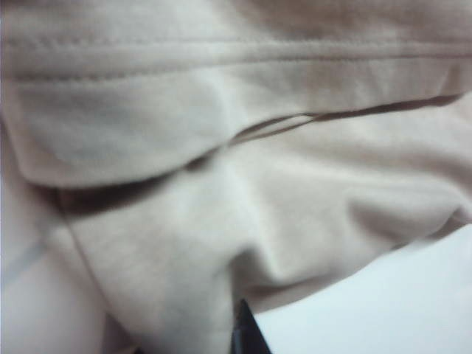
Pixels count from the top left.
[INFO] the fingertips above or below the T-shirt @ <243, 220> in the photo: below
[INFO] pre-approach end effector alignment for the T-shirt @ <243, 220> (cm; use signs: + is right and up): (1, 2)
